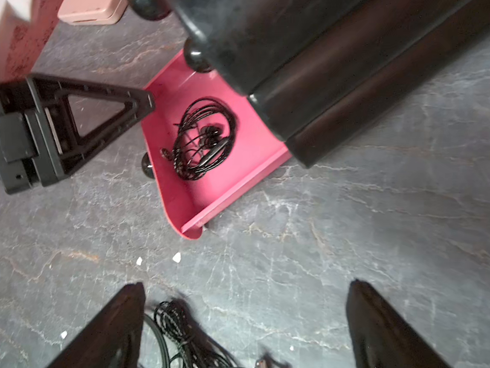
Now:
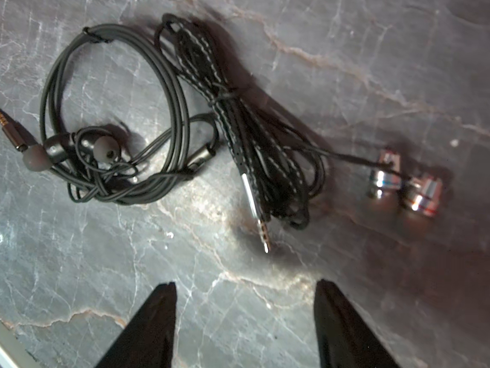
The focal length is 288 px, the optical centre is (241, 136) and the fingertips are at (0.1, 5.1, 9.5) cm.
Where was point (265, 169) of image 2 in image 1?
out of view
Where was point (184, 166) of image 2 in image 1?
out of view
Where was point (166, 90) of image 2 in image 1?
[159, 345]
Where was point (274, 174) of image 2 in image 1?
out of view
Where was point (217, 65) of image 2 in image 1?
[180, 326]
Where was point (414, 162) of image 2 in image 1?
[275, 364]
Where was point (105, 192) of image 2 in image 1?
out of view
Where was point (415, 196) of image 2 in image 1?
out of view
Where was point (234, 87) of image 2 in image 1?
[188, 336]
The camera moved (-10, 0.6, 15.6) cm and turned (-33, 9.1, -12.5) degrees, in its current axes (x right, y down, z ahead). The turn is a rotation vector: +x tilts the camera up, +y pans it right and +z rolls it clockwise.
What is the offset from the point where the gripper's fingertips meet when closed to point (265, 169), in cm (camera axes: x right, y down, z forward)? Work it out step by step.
In image 1: out of view, so can't triangulate
Depth by eye ≈ 11.5 cm
Right of the camera = (x − centre x) × depth / focal length = (265 − 241) × 11.5 / 288 = 1.0 cm
Down from the camera = (y − centre y) × depth / focal length = (169 − 136) × 11.5 / 288 = 1.3 cm
From the fingertips = (right, down, depth) − fingertips = (1.0, 1.3, 11.5) − (0.1, 5.1, 9.5) = (0.9, -3.8, 2.0) cm
Is that point where the fingertips would close? no
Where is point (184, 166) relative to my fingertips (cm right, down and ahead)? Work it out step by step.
In image 1: out of view, so can't triangulate
Depth by eye ≈ 12.3 cm
Right of the camera = (x − centre x) × depth / focal length = (184 − 241) × 12.3 / 288 = -2.4 cm
Down from the camera = (y − centre y) × depth / focal length = (166 − 136) × 12.3 / 288 = 1.3 cm
From the fingertips = (right, down, depth) − fingertips = (-2.4, 1.3, 12.3) − (0.1, 5.1, 9.5) = (-2.5, -3.8, 2.8) cm
Is that point where the fingertips would close? no
